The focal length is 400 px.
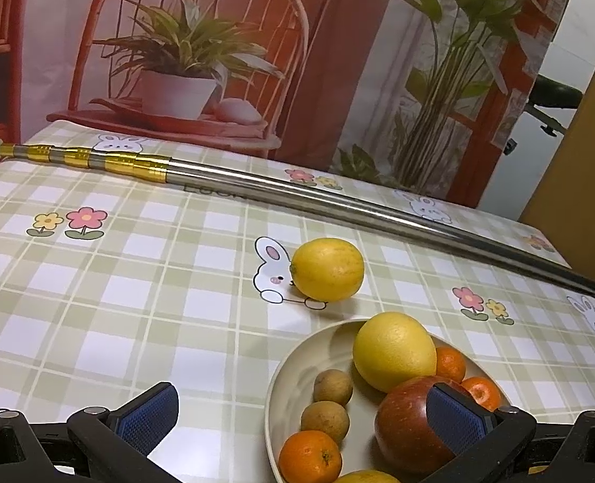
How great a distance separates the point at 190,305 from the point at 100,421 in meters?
0.22

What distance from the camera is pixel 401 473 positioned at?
0.21 meters

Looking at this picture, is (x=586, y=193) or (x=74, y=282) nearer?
(x=74, y=282)

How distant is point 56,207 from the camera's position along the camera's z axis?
351mm

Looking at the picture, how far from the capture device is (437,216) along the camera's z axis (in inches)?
23.03

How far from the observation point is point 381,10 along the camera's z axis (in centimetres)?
63.8

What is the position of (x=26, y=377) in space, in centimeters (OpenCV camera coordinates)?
(-17.7, 8.2, 20.0)

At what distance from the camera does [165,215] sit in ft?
1.28

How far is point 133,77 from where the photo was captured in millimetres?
647

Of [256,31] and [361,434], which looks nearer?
[361,434]

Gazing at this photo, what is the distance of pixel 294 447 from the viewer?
0.615ft

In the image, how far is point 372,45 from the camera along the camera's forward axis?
2.233 ft

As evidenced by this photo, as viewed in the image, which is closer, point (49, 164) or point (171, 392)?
point (171, 392)

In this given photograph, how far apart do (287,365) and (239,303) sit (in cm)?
8.7

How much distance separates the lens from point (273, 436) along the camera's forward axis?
205mm

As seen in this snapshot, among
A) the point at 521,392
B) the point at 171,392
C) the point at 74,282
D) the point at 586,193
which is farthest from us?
the point at 586,193

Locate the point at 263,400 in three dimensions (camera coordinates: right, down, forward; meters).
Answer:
(-0.023, 0.104, 0.245)

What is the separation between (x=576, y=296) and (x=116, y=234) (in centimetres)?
64.6

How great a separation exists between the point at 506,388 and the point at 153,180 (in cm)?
43.5

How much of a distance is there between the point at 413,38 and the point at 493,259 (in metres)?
0.46

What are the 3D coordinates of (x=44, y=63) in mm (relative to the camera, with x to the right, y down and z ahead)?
(-472, -355, 580)

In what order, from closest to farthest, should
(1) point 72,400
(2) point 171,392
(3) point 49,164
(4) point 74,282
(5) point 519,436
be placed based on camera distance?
(5) point 519,436
(2) point 171,392
(1) point 72,400
(4) point 74,282
(3) point 49,164

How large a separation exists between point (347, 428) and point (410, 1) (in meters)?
0.73
